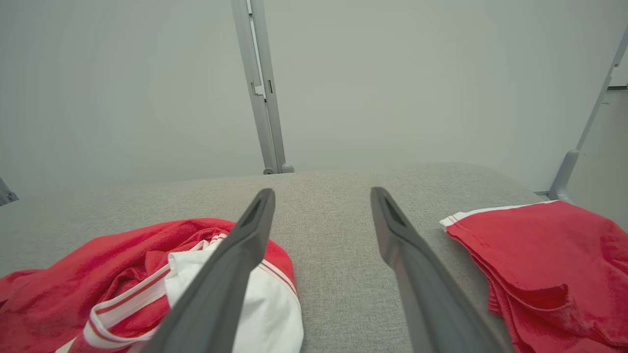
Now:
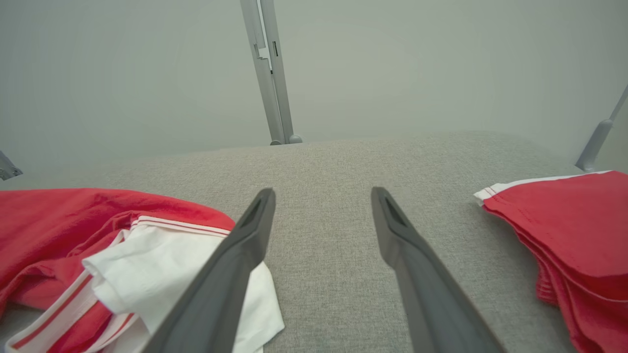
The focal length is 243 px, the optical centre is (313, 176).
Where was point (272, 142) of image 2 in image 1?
[265, 170]
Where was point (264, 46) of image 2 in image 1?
[260, 84]
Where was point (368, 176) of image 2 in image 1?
[351, 204]
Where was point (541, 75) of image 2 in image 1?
[510, 111]
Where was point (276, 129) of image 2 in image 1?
[269, 157]
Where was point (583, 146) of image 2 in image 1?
[554, 174]
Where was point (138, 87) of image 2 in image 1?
[140, 117]
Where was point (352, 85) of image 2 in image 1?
[340, 119]
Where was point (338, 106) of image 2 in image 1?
[327, 137]
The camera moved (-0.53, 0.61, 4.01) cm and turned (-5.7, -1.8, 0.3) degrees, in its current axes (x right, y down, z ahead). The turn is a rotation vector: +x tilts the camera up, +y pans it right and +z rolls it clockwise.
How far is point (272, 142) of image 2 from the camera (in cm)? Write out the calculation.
In image 1: (265, 170)
Lens distortion: small
With the camera's turn undone = (265, 170) rotated by (5.7, 1.8, -0.3) degrees = (272, 146)
Disparity in y = 146 - 142 = 4 px, too small to triangulate
Depth: about 74.3 cm
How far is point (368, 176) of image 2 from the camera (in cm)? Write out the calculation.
In image 1: (351, 204)
Lens distortion: small
With the camera's turn undone = (351, 204) rotated by (5.7, 1.8, -0.3) degrees = (359, 180)
Disparity in x = 359 - 368 = -9 px, too small to triangulate
Depth: about 31.5 cm
